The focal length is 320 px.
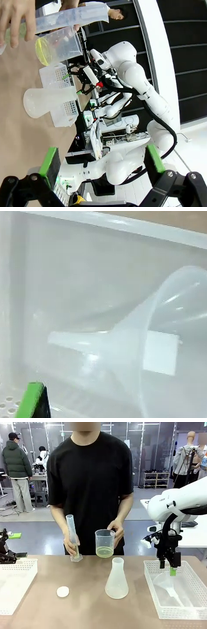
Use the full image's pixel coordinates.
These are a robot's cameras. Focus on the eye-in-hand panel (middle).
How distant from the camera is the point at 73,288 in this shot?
0.826 feet

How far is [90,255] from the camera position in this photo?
236mm

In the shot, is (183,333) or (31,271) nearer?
(183,333)

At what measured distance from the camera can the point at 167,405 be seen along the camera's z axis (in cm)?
25.1

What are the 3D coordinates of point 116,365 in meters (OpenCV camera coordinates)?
(0.010, 0.042, 0.260)

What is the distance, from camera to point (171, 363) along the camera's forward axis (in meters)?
0.239

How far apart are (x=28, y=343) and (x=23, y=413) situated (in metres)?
0.174

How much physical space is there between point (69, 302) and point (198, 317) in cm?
10.3

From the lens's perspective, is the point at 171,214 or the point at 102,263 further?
the point at 102,263

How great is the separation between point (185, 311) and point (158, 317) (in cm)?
2.0

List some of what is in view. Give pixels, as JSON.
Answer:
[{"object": "clear funnel", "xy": [180, 352]}]

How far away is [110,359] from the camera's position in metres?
0.260

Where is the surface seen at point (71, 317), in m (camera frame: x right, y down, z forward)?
(-0.027, 0.003, 0.262)

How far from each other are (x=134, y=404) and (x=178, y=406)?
0.131ft

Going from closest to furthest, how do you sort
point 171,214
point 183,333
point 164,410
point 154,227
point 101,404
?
point 154,227 → point 171,214 → point 183,333 → point 164,410 → point 101,404

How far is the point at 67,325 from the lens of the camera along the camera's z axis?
0.875 feet

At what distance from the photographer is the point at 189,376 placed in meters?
0.236

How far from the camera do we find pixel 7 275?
0.902ft
